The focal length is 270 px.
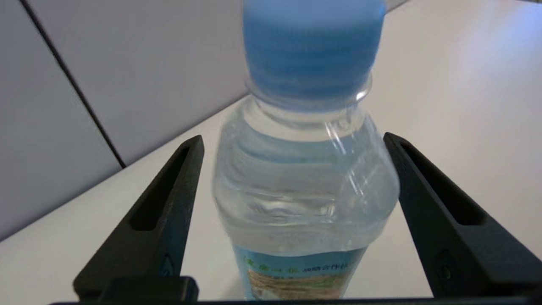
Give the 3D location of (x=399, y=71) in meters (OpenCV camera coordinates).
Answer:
(0.176, -0.120, 0.386)

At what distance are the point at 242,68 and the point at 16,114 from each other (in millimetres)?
206

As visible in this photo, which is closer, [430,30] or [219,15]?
[219,15]

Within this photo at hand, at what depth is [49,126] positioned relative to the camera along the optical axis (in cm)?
20.0

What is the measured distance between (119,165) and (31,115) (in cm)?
8.3

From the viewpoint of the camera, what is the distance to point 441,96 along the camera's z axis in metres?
0.341

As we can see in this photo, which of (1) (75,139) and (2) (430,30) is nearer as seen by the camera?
(1) (75,139)

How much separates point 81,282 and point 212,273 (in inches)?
5.59

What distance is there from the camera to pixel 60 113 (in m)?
0.201

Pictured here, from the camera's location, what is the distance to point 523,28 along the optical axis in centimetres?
48.6

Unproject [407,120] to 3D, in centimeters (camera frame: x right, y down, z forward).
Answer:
(15.0, -4.1, 30.8)

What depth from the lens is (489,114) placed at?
31.4 centimetres

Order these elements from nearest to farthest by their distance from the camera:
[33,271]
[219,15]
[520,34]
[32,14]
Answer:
[32,14] → [33,271] → [219,15] → [520,34]

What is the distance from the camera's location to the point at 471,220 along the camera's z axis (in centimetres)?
7.8

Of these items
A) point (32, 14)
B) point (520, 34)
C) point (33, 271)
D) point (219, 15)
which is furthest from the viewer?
point (520, 34)

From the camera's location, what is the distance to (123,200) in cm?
23.7

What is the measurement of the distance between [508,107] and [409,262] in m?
0.258

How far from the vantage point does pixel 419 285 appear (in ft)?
0.597

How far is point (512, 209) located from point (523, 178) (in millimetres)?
43

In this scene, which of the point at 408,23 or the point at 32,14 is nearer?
the point at 32,14

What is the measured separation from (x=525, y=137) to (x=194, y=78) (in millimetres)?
349

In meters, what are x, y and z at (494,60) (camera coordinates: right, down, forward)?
(0.327, -0.142, 0.403)

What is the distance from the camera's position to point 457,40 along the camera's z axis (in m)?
0.457
